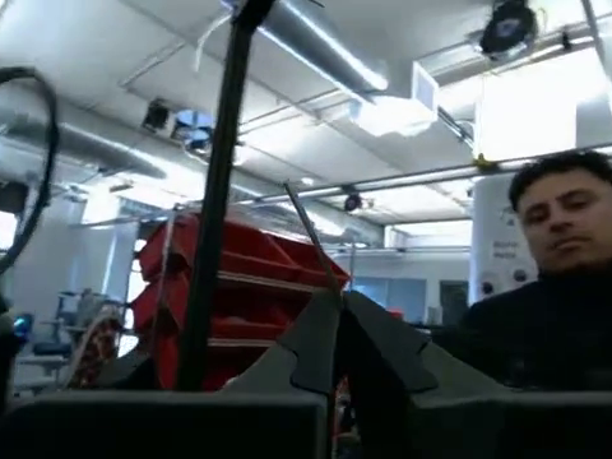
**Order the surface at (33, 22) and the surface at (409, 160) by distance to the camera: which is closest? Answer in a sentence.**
Between the surface at (33, 22) and the surface at (409, 160), the lens is nearest to the surface at (33, 22).

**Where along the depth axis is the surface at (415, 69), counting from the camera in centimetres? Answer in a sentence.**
The scene depth at the surface at (415, 69) is 308 cm.

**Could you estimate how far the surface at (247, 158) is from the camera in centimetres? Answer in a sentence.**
In this image, the depth of the surface at (247, 158) is roughly 476 cm.

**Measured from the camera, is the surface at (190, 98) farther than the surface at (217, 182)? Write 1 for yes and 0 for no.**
1

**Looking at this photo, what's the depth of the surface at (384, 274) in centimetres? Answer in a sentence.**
Relative to the camera, the surface at (384, 274) sits at a depth of 516 cm.

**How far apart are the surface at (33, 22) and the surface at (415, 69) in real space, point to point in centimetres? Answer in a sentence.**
A string stretched from the surface at (33, 22) to the surface at (415, 69) would measure 298 cm.

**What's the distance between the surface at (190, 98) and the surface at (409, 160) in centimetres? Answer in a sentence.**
The straight-line distance between the surface at (190, 98) and the surface at (409, 160) is 235 cm.

